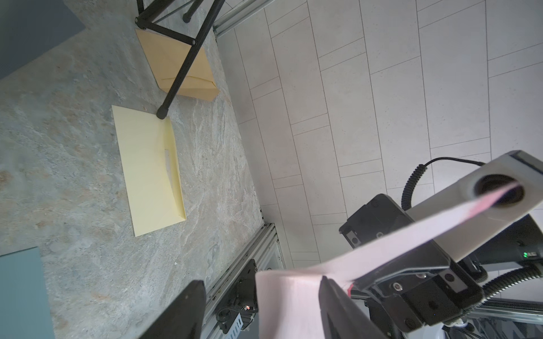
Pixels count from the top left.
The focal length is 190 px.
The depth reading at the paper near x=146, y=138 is 371 millimeters.
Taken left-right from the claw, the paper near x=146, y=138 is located 230 millimeters left.
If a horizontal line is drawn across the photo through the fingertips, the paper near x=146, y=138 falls above it.
